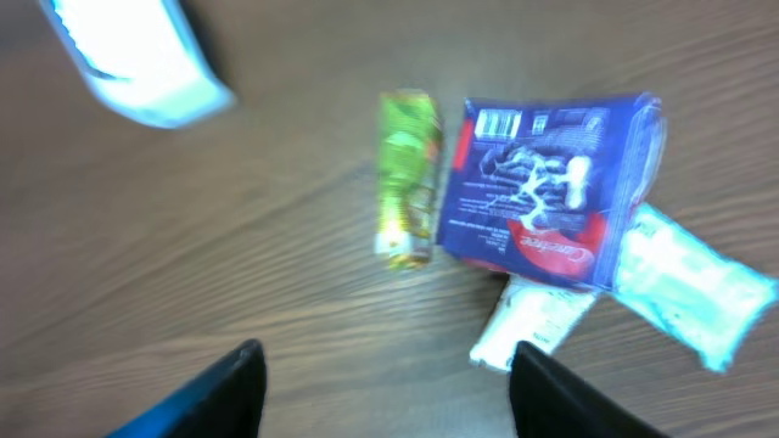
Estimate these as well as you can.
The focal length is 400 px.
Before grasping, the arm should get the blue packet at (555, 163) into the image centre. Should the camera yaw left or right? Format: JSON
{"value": "right"}
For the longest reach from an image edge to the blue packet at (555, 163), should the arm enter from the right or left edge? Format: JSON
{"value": "left"}
